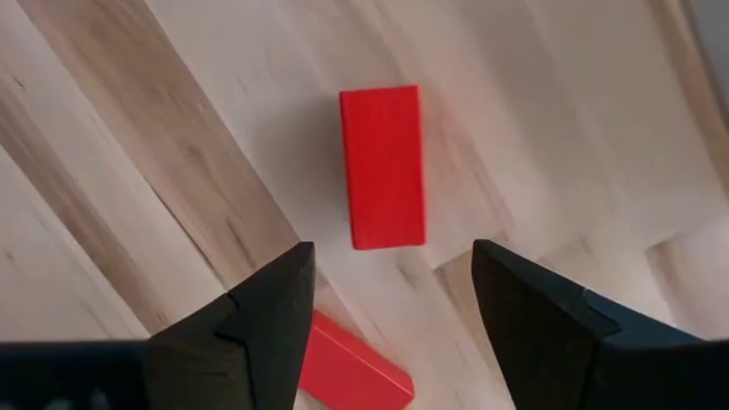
* **TCP correction for the red oblong block (cm; count right and down as positive):** [-0.3, -1.2]
* **gripper advance to level with the red oblong block (cm):** 4.3
